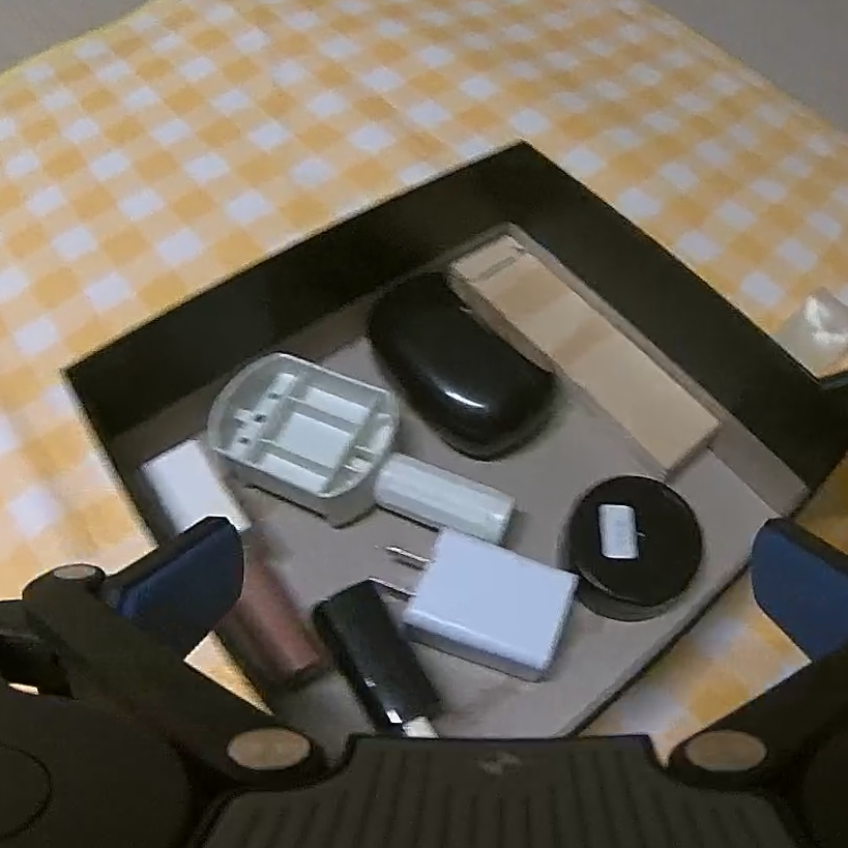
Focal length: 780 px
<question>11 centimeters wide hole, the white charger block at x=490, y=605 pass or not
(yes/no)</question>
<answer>Yes</answer>
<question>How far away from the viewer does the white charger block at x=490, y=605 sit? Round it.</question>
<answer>~23 centimeters</answer>
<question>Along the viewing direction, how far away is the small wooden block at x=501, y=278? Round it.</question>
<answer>~33 centimeters</answer>
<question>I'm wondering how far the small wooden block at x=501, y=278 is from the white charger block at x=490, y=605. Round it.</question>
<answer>~14 centimeters</answer>
